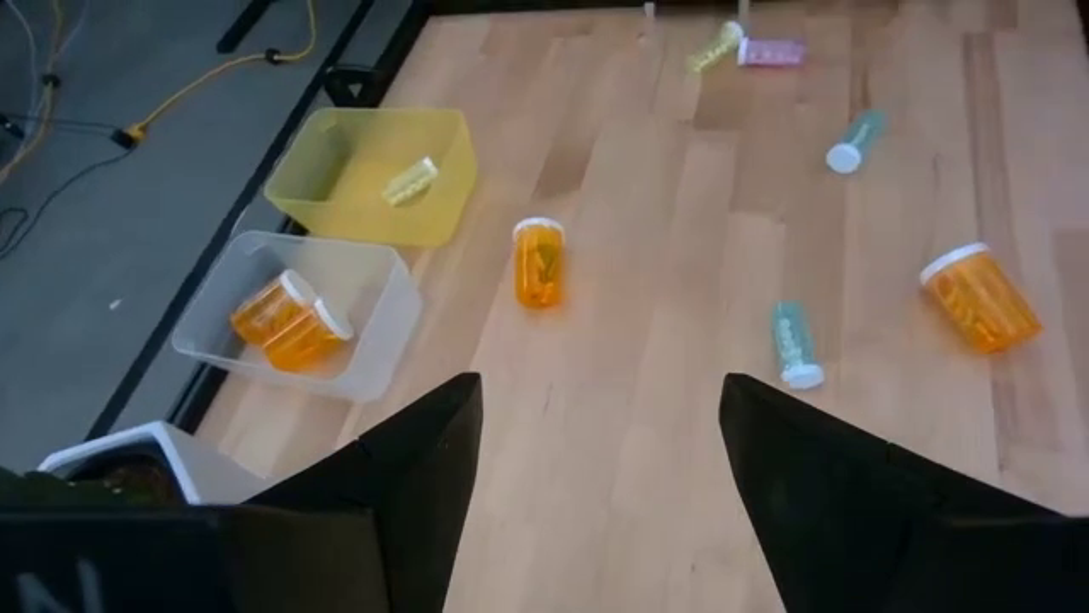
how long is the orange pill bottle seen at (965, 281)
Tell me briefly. Roughly 71 millimetres at its longest.
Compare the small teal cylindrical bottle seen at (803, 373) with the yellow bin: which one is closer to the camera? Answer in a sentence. The small teal cylindrical bottle is the nearer one.
